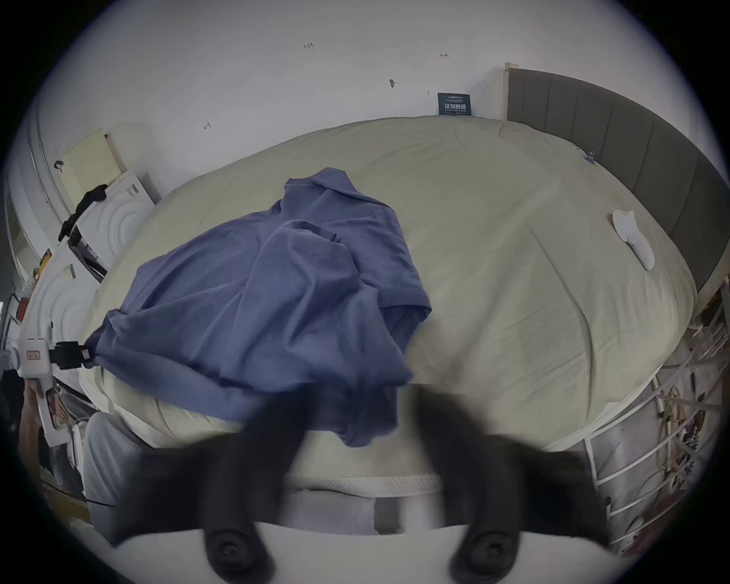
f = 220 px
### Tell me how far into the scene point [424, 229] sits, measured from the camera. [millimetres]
252

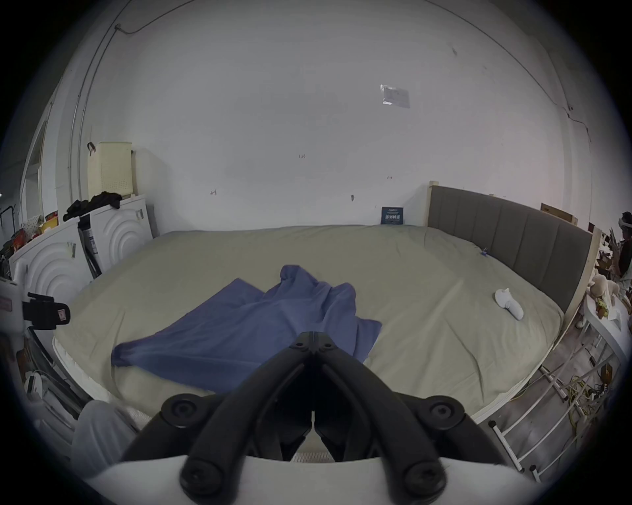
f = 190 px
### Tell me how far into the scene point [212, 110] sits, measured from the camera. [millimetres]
924

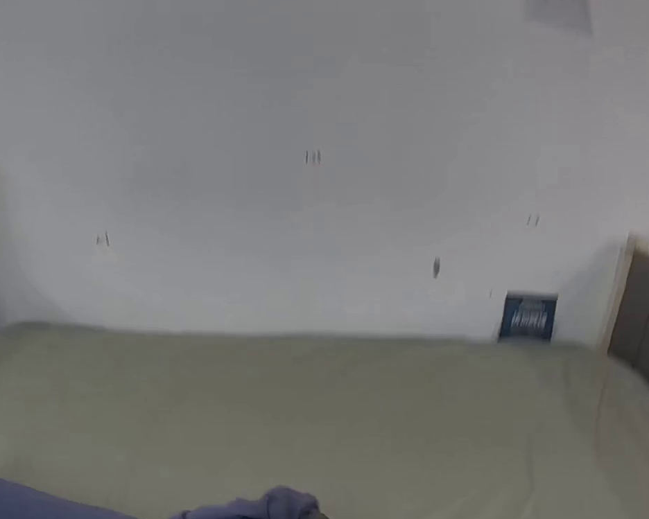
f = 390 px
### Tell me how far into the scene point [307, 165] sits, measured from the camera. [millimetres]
1009

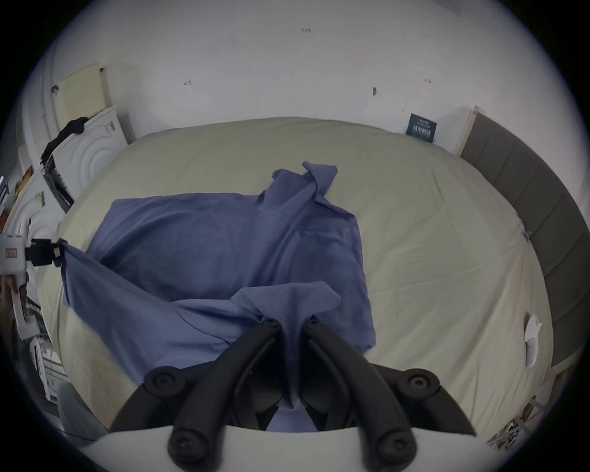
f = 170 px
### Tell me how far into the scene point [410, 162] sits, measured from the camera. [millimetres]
431

